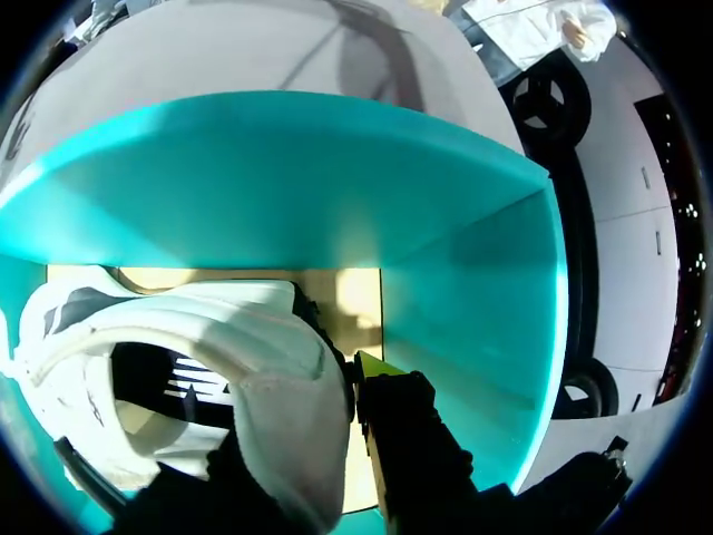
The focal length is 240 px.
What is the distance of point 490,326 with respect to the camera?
0.076 meters

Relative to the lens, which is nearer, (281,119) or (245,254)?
(281,119)

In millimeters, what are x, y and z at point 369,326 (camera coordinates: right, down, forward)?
(16, 44, 173)

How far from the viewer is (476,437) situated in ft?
0.235

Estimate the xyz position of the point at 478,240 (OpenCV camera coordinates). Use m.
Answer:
(0.052, -0.011, 0.083)

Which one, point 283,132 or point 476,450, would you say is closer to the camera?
point 283,132

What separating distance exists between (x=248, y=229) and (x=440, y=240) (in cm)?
8.4

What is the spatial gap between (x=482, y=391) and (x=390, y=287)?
0.099 m

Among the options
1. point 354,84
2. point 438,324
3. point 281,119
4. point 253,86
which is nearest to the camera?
point 281,119

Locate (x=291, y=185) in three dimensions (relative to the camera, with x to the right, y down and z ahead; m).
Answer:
(-0.013, -0.019, 0.052)

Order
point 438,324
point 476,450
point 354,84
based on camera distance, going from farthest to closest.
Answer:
1. point 354,84
2. point 438,324
3. point 476,450

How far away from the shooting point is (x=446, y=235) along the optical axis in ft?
0.326

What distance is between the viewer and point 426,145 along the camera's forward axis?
0.038 m

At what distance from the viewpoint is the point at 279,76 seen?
0.572ft

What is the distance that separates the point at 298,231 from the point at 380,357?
0.130 metres

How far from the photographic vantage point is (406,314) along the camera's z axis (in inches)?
5.58

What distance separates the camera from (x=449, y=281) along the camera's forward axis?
4.03 inches

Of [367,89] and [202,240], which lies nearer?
[202,240]

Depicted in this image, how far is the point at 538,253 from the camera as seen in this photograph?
56 millimetres

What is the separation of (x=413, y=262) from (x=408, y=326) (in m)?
0.039

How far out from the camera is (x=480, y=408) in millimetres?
74

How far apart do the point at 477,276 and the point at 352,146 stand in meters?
0.073

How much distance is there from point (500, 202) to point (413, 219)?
0.031 m
